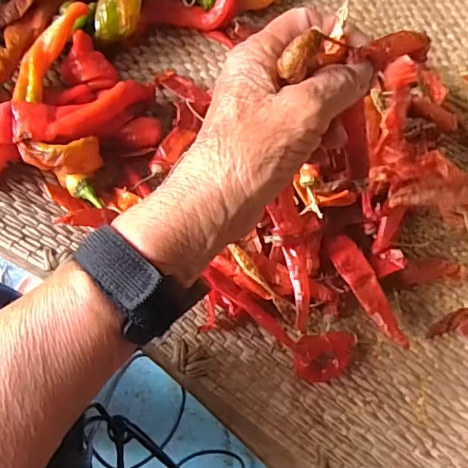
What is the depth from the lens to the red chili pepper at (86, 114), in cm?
38.6
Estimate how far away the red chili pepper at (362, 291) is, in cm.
35.6
